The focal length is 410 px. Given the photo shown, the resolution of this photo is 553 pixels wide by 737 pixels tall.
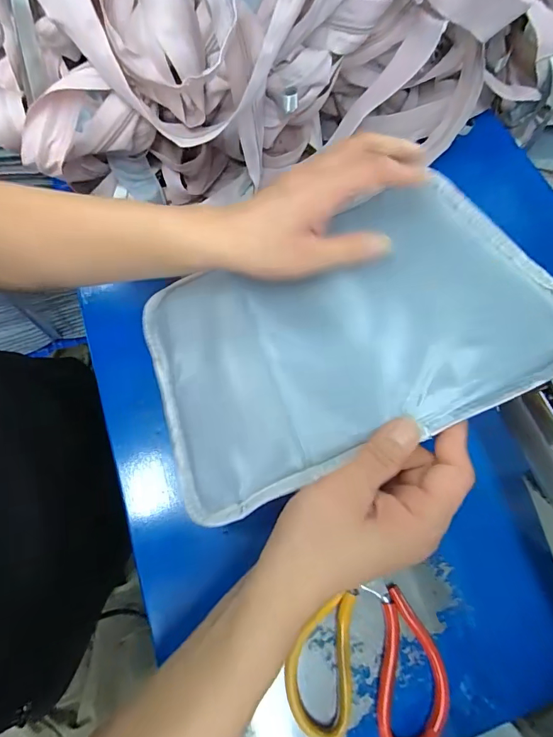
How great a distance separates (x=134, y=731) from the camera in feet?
0.733

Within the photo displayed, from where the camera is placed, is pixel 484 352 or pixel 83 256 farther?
pixel 83 256

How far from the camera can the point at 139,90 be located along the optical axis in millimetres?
332

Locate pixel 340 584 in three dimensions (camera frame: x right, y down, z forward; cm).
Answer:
(3.5, 12.1, 23.3)

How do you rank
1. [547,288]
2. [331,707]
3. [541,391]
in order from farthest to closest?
[331,707] > [547,288] > [541,391]

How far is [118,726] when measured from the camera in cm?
23.1

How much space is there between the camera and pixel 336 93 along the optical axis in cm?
46.8

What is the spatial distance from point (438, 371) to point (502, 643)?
0.281 meters

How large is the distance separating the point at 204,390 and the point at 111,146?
0.245 m

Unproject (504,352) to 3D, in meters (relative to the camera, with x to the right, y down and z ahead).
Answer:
(0.143, -0.010, 0.264)

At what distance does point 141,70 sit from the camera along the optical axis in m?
0.297

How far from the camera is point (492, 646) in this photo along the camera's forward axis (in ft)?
1.246

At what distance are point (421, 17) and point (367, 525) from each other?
1.500ft

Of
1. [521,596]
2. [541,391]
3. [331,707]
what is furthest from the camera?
[521,596]

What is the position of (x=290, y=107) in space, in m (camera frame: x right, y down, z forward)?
(0.012, -0.235, 0.362)

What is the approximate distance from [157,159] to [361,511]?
395 millimetres

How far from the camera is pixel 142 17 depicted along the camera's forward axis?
0.299 metres

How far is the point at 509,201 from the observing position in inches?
21.82

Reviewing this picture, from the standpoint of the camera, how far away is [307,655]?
32.6 centimetres

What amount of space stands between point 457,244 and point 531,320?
3.31 inches

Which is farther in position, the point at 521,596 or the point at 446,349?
the point at 521,596

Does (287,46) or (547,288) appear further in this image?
(287,46)

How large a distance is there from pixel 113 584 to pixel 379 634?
26.9 centimetres
